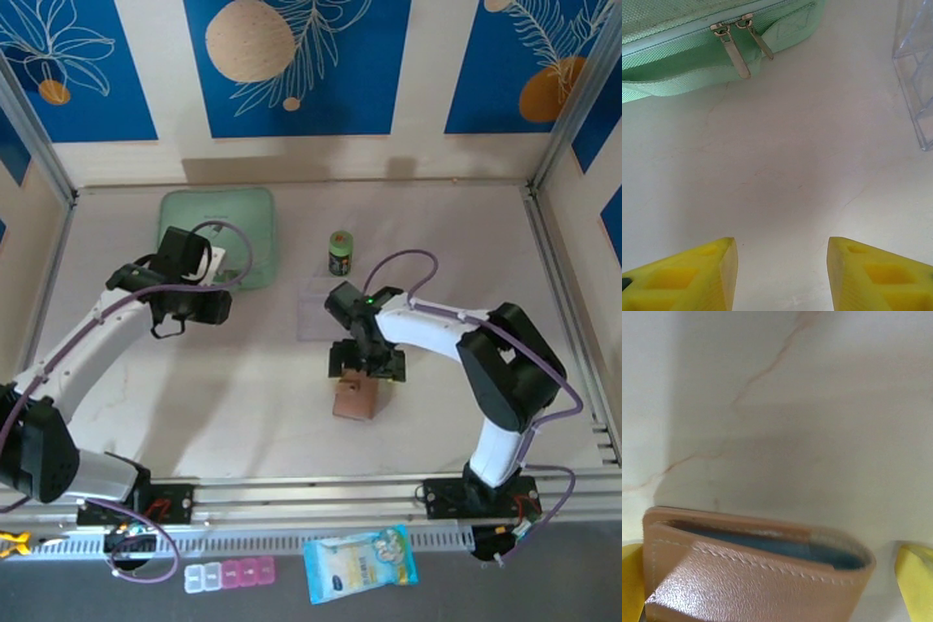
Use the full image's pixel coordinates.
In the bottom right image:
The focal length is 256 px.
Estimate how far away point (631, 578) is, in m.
0.081
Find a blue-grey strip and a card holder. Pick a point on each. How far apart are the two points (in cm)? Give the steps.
Blue-grey strip: pixel (780, 548), depth: about 8.7 cm
Card holder: pixel (759, 579), depth: about 7.8 cm
Offset across the image: about 1.0 cm
Depth offset = 8.7 - 7.8 = 0.9 cm
Straight-line distance = sqrt(offset across the image^2 + depth offset^2) = sqrt(1.0^2 + 0.9^2) = 1.3 cm
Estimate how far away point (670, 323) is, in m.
0.063
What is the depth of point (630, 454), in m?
0.080
